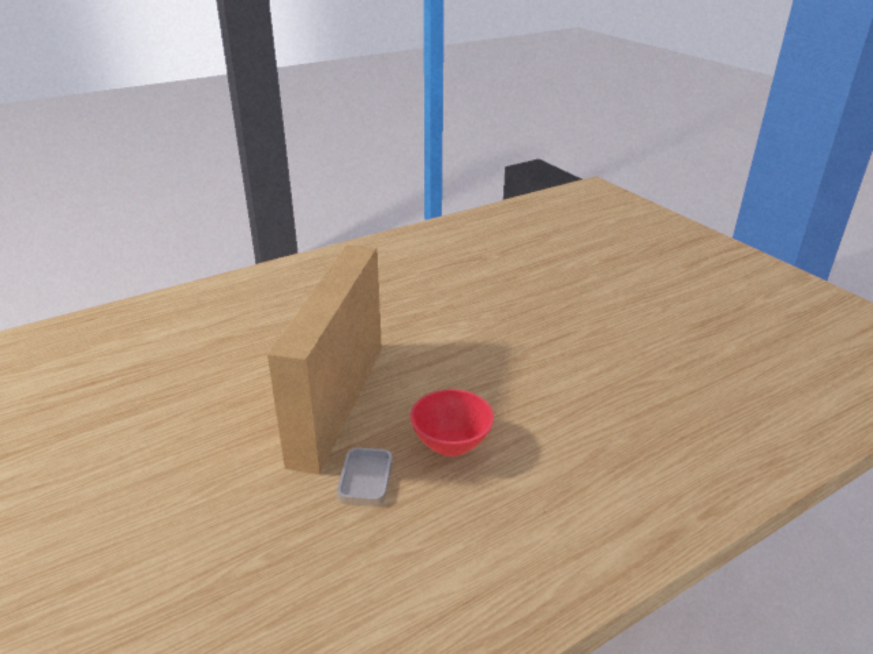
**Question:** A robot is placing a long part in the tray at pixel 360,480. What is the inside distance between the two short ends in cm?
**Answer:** 7

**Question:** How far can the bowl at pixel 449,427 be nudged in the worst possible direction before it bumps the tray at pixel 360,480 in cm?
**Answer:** 4

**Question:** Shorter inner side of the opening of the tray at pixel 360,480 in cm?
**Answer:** 4

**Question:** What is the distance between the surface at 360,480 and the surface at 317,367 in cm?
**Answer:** 14

